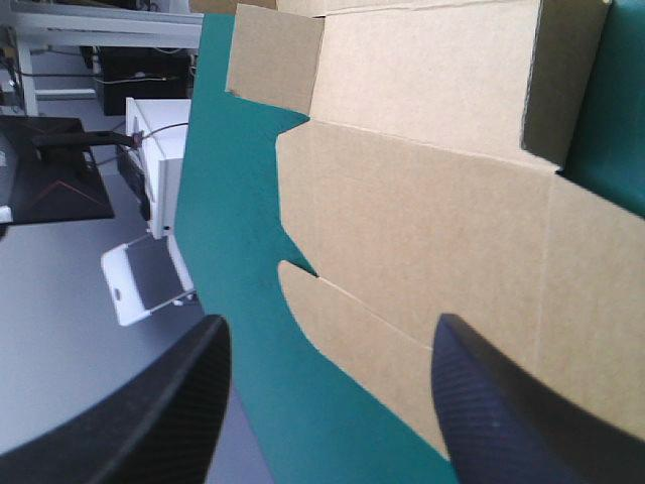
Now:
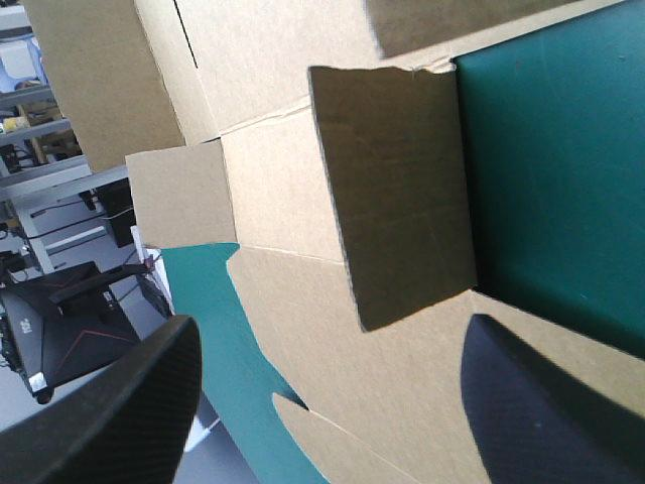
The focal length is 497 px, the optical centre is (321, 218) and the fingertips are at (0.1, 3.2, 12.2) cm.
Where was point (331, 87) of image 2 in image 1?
out of view
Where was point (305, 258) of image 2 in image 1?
[386, 137]
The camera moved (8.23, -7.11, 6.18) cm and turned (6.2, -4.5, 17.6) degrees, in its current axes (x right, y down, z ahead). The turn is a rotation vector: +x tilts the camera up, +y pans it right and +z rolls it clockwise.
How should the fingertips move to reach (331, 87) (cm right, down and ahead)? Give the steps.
Match in image 1: out of view, so can't triangulate
Depth by eye ≈ 15.8 cm
Right of the camera = (x − centre x) × depth ÷ focal length = (331 − 321) × 15.8 ÷ 497 = 0.3 cm
Down from the camera = (y − centre y) × depth ÷ focal length = (87 − 218) × 15.8 ÷ 497 = -4.2 cm
Offset = (right, down, depth) − fingertips = (0.3, -4.2, 15.8) − (0.1, 3.2, 12.2) = (0.2, -7.4, 3.6) cm
Between the fingers? no
